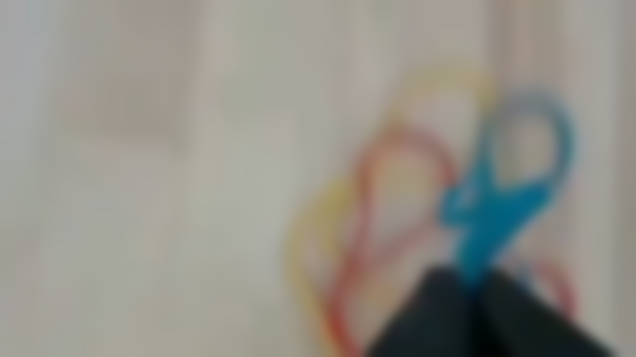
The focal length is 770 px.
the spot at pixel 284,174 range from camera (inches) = 9.8
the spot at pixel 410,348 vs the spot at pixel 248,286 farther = spot at pixel 248,286
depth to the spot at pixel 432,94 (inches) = 10.0
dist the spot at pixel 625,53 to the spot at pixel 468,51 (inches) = 2.2
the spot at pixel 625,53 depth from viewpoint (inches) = 10.2
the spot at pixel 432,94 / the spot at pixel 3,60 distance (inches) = 5.4
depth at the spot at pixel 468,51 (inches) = 10.1
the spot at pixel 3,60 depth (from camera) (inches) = 9.9
